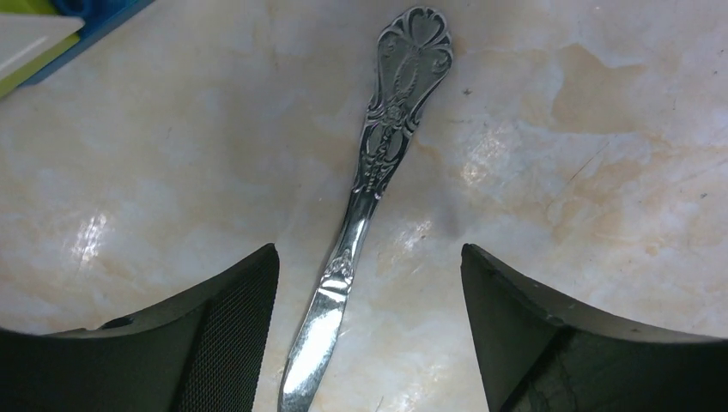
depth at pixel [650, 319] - 7 inches.
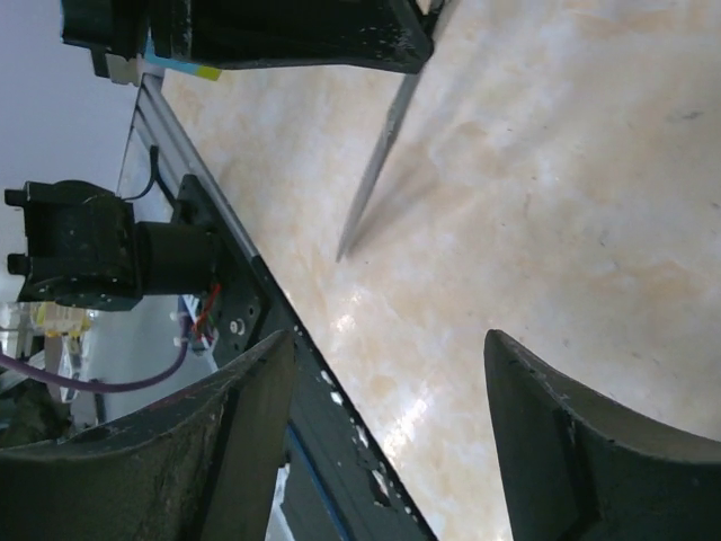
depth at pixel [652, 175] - 7 inches.
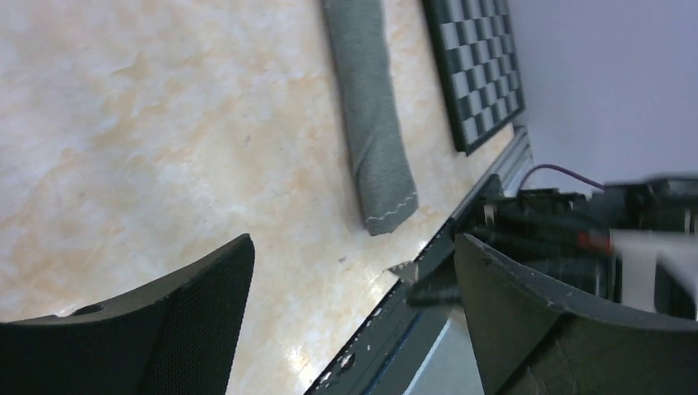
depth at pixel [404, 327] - 17 inches.
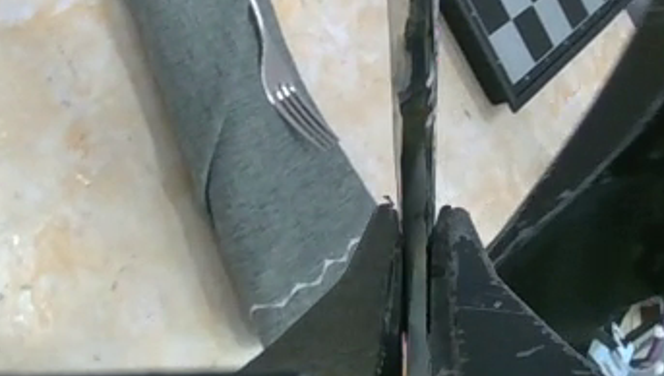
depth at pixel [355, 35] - 19 inches.
